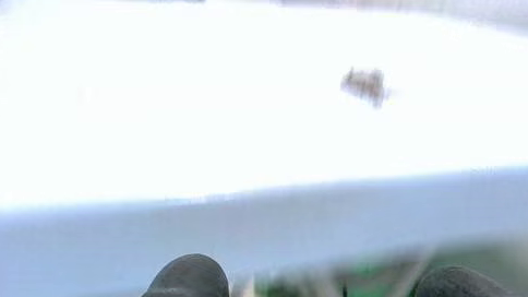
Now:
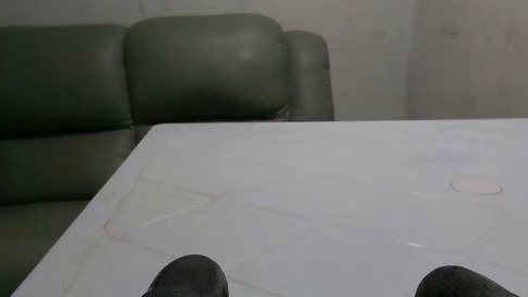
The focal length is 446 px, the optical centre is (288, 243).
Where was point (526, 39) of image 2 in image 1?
out of view
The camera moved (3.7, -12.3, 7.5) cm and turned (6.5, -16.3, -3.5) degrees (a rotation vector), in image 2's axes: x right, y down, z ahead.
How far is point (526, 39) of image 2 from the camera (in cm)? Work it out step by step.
Match in image 1: out of view, so can't triangulate
Estimated depth ≈ 108.8 cm
